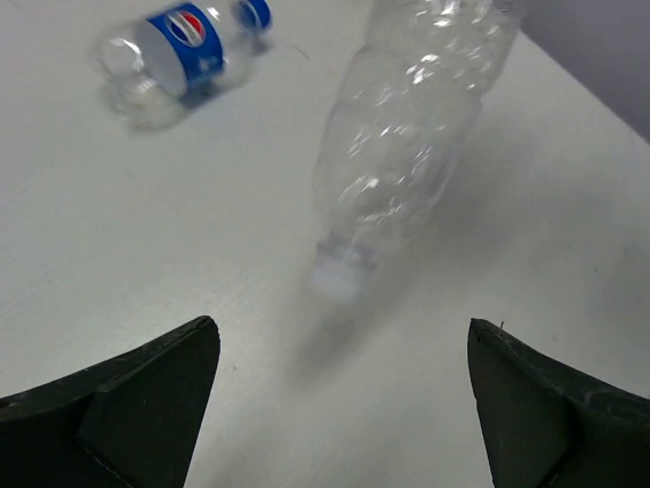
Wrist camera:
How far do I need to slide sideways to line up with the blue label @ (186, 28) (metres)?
0.125 to the left
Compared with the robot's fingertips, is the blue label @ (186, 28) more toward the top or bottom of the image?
top
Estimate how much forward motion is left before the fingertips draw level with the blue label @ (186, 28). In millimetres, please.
276
